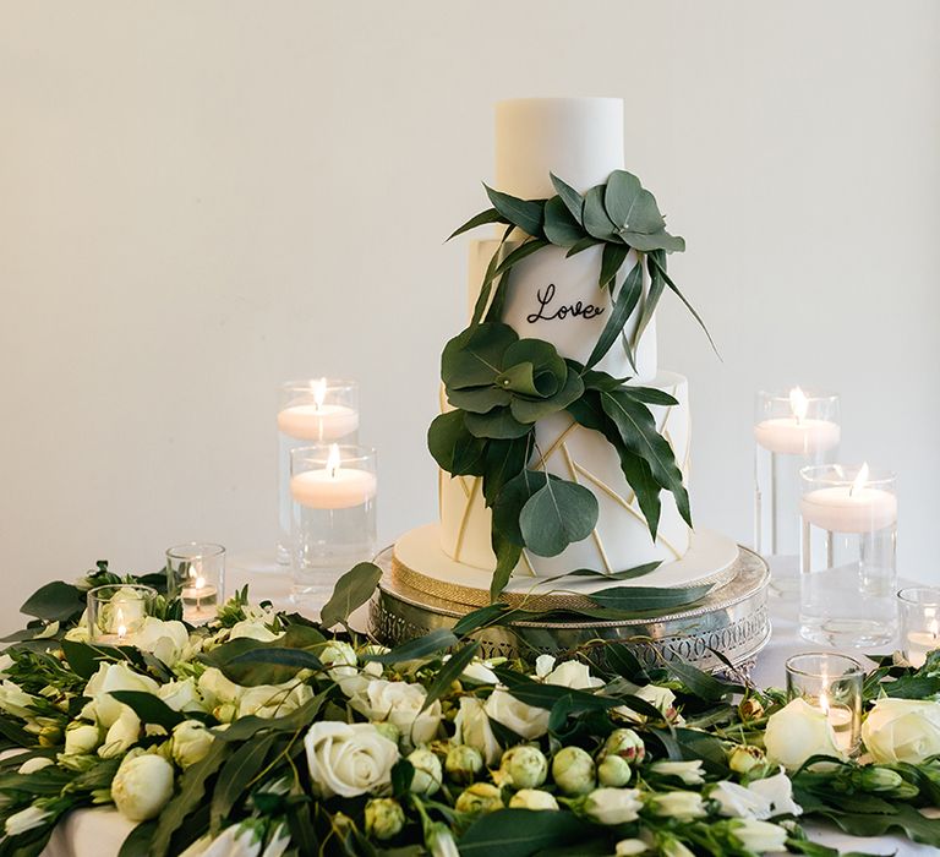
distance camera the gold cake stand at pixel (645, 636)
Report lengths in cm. 178
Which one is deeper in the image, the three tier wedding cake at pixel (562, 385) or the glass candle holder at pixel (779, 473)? glass candle holder
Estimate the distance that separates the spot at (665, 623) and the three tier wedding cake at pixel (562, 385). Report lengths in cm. 24
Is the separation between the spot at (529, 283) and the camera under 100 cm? No
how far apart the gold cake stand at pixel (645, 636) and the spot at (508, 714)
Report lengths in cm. 28
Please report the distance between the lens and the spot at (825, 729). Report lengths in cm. 159
